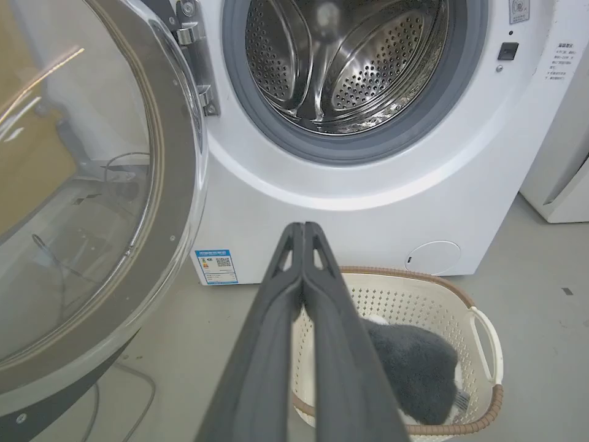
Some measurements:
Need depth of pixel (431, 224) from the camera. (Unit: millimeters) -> approx. 548 millimeters
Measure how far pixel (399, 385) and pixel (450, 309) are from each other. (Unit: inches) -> approx. 6.2 inches
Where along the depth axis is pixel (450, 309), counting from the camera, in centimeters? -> approx. 48.6 centimeters
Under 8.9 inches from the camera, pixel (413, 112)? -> no
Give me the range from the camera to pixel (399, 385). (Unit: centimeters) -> approx. 41.4 centimeters
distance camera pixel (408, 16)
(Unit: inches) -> approx. 24.8 inches
